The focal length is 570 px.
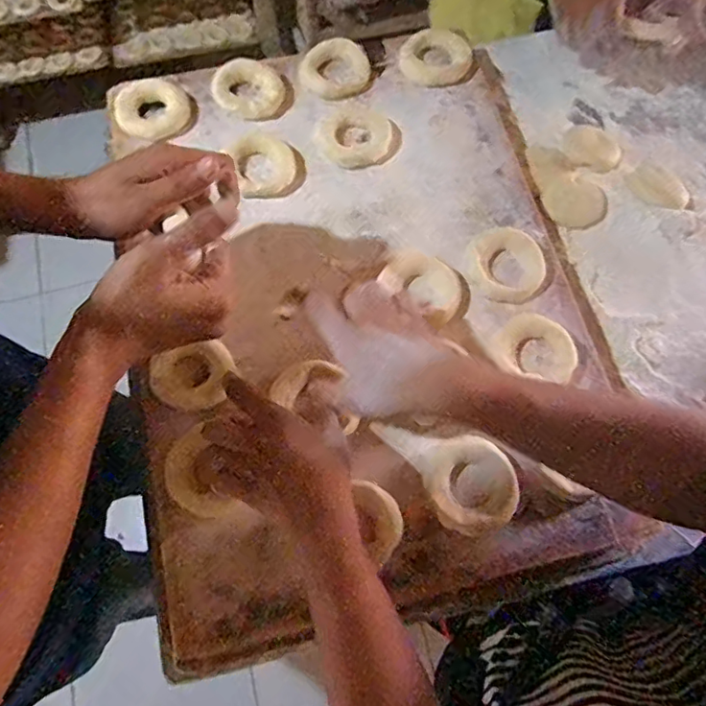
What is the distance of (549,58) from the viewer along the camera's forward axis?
70.8cm

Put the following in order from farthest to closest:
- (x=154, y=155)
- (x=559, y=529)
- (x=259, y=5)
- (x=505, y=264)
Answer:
1. (x=259, y=5)
2. (x=505, y=264)
3. (x=559, y=529)
4. (x=154, y=155)

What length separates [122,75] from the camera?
170.4 centimetres

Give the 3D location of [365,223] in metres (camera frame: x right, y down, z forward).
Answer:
(0.014, -0.135, 0.596)

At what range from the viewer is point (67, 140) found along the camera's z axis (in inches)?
71.33

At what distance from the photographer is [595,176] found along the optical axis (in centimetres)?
64.1

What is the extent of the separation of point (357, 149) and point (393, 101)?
0.084m

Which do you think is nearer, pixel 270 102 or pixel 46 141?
pixel 270 102

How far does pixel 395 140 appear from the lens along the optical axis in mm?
626

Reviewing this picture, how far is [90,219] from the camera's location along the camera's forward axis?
0.416 meters

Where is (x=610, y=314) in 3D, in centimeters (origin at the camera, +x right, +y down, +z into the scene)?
(26.9, -4.1, 59.5)

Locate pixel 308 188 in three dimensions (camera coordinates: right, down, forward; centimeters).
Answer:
(-4.7, -17.4, 60.4)

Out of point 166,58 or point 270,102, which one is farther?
point 166,58

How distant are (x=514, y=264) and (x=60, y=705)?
4.508 feet

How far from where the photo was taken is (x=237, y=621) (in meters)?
0.472

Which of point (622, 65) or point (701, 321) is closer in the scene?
point (701, 321)

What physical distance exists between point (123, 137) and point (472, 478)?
505mm

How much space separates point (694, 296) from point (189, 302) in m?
0.519

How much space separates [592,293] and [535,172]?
6.06 inches

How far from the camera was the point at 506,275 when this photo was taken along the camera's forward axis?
1.876 ft

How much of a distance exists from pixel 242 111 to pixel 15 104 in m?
1.463

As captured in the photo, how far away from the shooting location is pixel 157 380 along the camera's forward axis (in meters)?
0.533

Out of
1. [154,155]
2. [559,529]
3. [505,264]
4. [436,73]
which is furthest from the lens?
[436,73]
